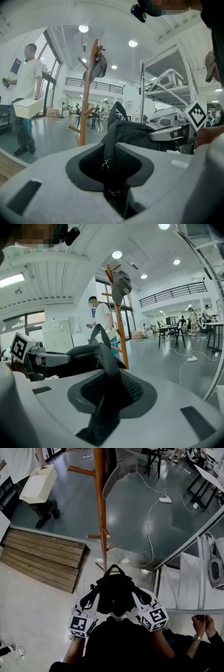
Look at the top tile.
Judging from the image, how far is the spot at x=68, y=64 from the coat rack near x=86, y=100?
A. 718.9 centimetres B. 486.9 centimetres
A.
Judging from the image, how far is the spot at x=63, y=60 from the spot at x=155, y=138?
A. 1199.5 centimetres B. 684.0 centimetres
B.
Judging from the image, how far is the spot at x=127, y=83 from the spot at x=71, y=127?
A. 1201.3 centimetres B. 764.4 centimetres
B.
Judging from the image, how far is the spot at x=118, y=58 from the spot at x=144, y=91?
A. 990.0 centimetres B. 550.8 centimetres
B.
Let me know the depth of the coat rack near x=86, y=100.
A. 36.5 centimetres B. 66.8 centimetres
A.
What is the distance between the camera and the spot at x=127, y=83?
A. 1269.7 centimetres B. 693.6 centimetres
B.
